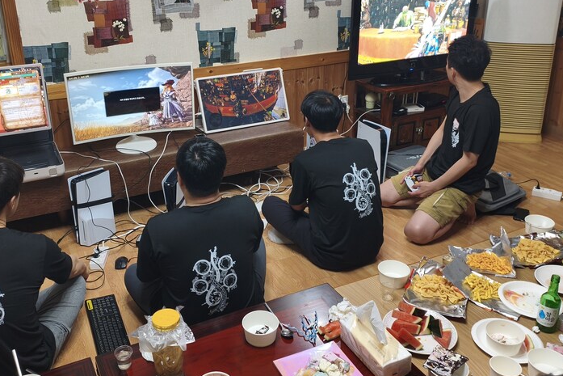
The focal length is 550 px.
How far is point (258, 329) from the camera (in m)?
1.83
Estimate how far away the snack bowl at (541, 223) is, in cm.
257.0
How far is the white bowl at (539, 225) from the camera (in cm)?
257.0
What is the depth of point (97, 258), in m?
2.92
